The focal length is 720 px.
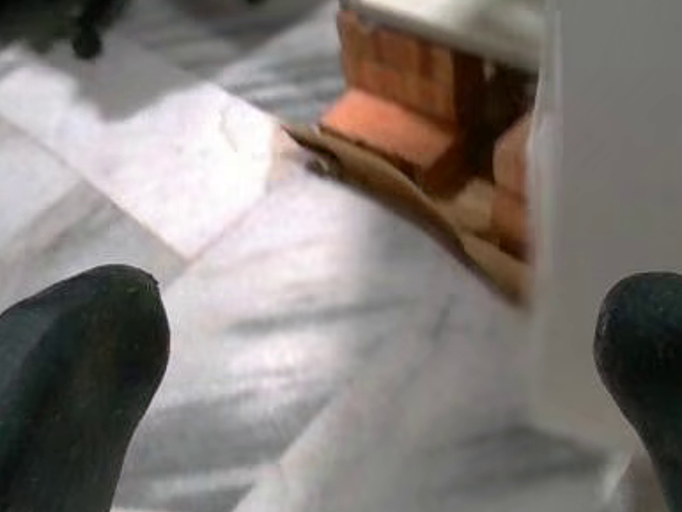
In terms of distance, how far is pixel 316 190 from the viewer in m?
1.050

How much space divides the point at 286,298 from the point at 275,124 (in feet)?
1.106

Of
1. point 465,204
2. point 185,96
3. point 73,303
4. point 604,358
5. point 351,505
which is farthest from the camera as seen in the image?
point 185,96

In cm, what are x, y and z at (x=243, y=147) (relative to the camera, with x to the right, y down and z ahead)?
(-15.4, -16.8, 113.6)

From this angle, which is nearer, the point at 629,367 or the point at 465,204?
the point at 629,367

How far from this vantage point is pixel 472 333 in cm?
87.3

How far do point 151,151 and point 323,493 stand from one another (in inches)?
25.26

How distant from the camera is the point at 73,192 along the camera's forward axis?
3.779ft

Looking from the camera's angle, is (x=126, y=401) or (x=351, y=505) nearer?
(x=126, y=401)

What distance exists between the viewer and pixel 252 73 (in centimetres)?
124.5

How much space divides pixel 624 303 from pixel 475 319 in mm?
799

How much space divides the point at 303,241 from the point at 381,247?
11.0cm

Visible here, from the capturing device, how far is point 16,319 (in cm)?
7.8

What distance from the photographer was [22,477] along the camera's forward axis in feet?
0.205

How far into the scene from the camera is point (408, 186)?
37.52 inches

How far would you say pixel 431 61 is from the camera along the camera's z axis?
934 mm

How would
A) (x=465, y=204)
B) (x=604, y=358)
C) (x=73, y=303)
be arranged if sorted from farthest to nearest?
(x=465, y=204) > (x=604, y=358) > (x=73, y=303)

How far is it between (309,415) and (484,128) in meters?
0.463

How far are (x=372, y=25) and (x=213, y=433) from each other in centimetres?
55.9

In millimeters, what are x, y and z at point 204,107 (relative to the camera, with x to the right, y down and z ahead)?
(-230, -249, 1217)

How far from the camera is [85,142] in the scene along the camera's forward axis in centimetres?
122.1

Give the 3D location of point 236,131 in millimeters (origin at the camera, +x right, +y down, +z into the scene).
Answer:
(-169, -198, 1163)
